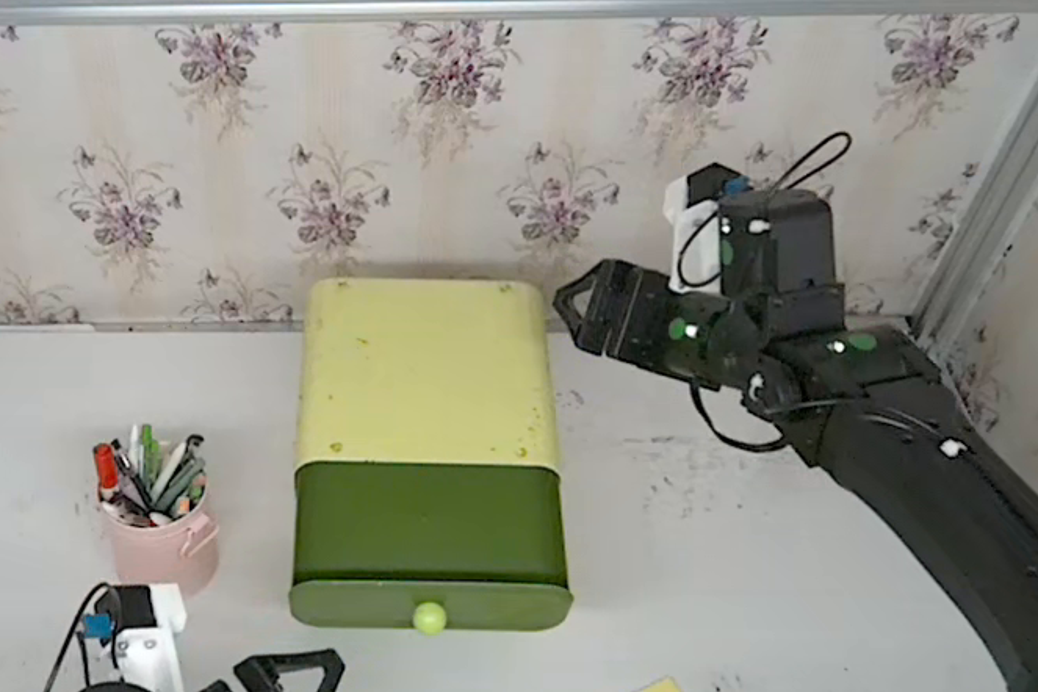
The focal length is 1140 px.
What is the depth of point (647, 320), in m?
0.782
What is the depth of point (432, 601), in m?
0.804
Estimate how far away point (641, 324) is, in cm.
78.0
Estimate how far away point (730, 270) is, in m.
0.697
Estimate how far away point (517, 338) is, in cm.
91.7
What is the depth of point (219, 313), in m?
1.260
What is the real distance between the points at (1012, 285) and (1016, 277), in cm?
1.2
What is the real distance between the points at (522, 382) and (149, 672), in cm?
37.9
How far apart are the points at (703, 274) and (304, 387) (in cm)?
56.1
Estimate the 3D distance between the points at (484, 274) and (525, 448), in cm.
44.4
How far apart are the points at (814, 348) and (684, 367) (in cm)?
12.4
